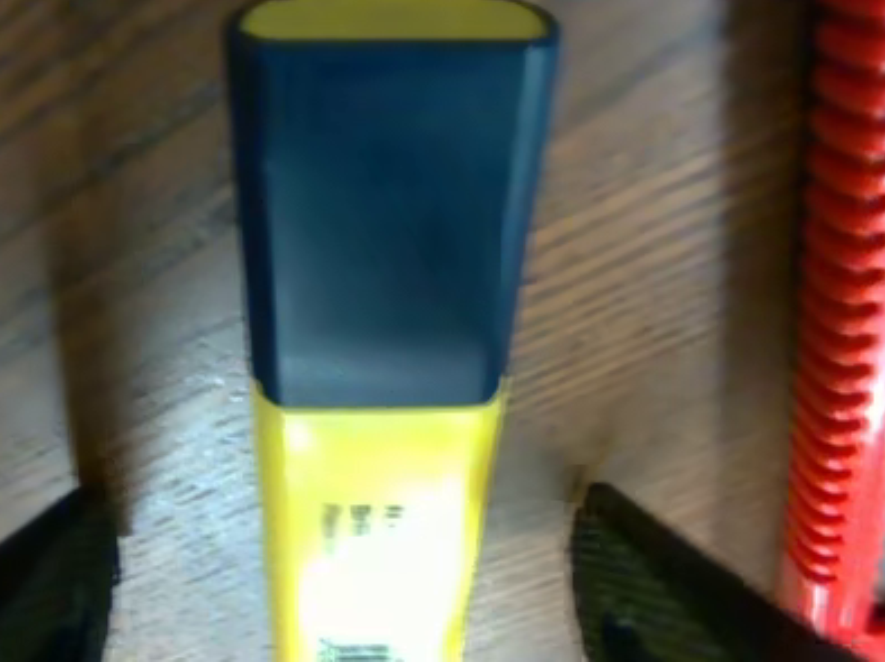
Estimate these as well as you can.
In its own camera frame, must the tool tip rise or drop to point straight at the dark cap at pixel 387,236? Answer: Up.
